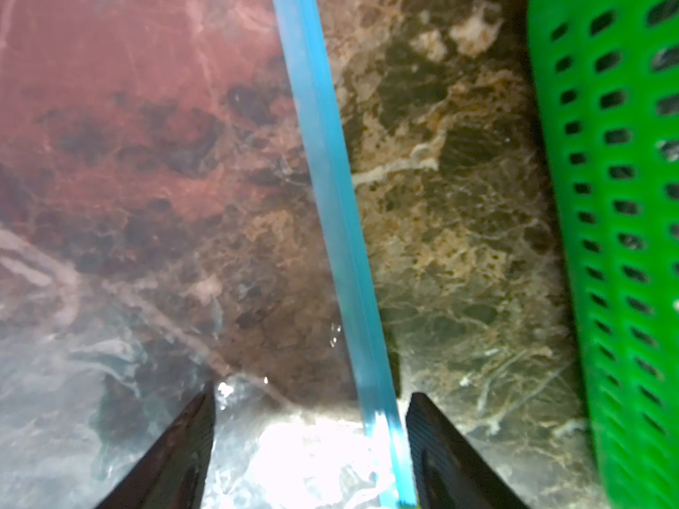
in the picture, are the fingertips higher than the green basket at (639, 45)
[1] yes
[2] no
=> 2
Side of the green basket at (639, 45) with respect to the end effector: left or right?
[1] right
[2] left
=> 1
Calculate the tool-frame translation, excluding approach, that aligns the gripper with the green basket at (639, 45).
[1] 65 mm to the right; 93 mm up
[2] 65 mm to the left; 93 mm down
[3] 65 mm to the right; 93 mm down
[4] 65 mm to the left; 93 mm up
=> 1
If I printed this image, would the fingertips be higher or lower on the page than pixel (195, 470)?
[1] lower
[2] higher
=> 2
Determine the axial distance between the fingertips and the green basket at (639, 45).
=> 7 mm
